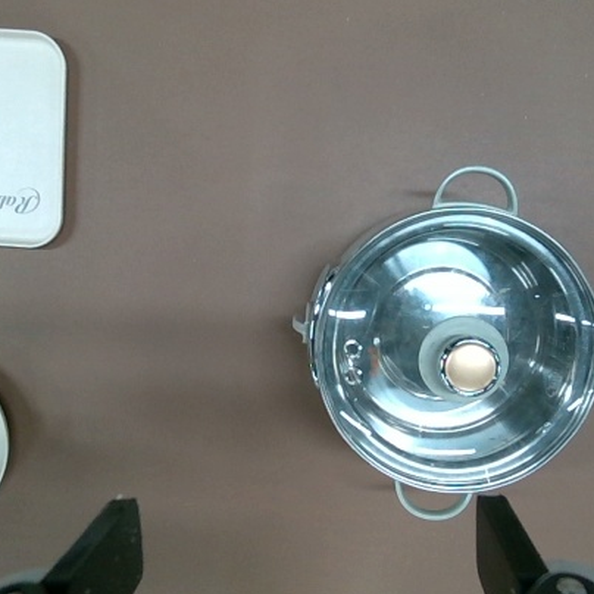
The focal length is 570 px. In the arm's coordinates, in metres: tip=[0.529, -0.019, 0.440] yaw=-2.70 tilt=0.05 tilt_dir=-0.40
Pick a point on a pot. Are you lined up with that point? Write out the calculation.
Pot: at (452, 330)
Spot straight below the gripper: (343, 341)
Gap right in the picture ~ 0.085 m
Gap up in the picture ~ 0.014 m
Picture right, in the arm's axes = (cos(yaw), sin(yaw)) = (cos(-2.70), sin(-2.70)) = (-0.904, -0.427)
Picture up, in the arm's axes = (-sin(yaw), cos(yaw)) = (0.427, -0.904)
Move = gap right * picture right + gap up * picture up = 0.085 * (-0.904, -0.427) + 0.014 * (0.427, -0.904) = (-0.071, -0.049) m
Target = tip + move = (0.529, -0.019) + (-0.071, -0.049) = (0.458, -0.068) m
Length of the move = sqrt((-0.071)**2 + (-0.049)**2) = 0.086 m
Lined up (within 0.02 m)? 0.086 >= 0.02, so no
